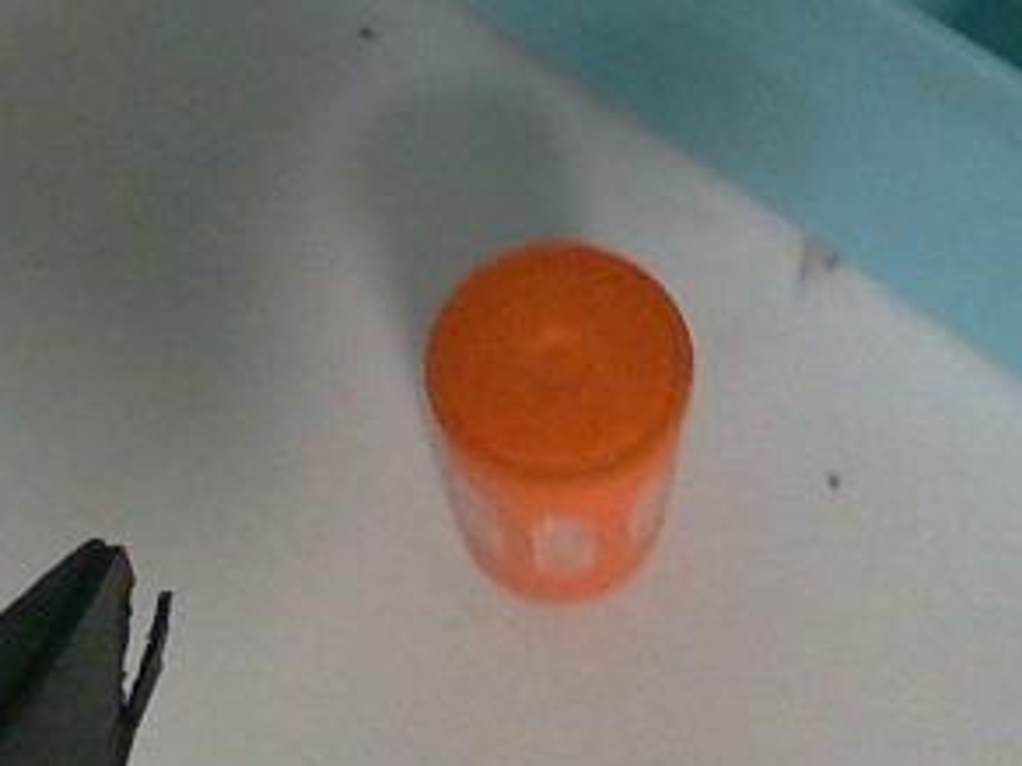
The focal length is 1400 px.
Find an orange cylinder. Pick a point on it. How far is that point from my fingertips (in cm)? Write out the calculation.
Where the fingertips would meet: at (635, 553), depth: about 10.0 cm
Orange cylinder: at (561, 355), depth: about 23.9 cm
Ahead = object depth - fingertip depth = 23.9 - 10.0 = 13.9 cm
Right of the fingertips: about -0.2 cm
Down from the fingertips: about -0.3 cm
Straight-line distance = sqrt(ahead^2 + right^2 + down^2) = sqrt(13.9^2 + (-0.2)^2 + (-0.3)^2) = 13.9 cm
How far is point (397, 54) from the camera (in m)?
0.369
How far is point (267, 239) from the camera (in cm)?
34.2
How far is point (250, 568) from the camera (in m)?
0.304
